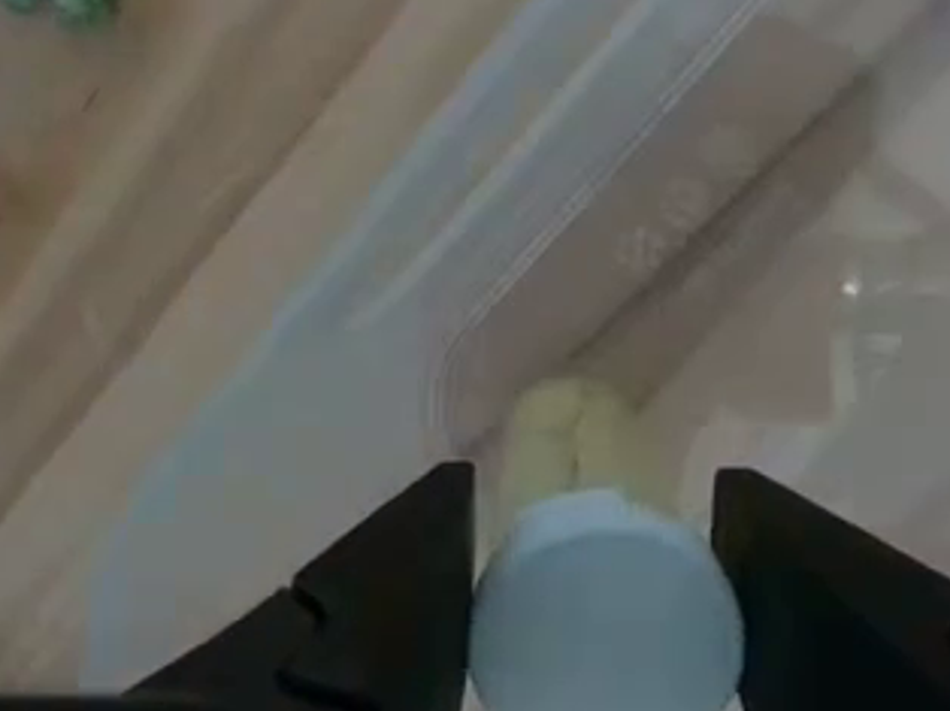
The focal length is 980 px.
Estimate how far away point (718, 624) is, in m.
0.092
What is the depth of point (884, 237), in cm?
14.7
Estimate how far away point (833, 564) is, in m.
0.080
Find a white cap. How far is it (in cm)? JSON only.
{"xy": [606, 661], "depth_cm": 9.3}
